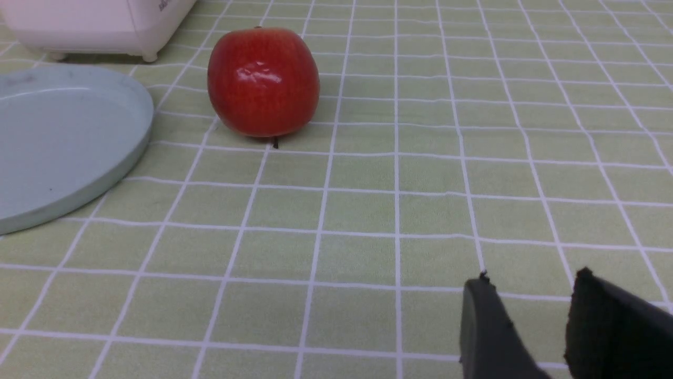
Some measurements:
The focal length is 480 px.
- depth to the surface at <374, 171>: 33.7 centimetres.
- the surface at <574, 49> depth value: 47.5 centimetres.
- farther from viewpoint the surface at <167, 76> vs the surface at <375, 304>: The surface at <167, 76>.
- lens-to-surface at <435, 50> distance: 47.6 centimetres.
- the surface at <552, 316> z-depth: 25.0 centimetres.
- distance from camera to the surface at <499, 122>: 38.2 centimetres.
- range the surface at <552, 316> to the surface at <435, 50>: 30.8 centimetres.
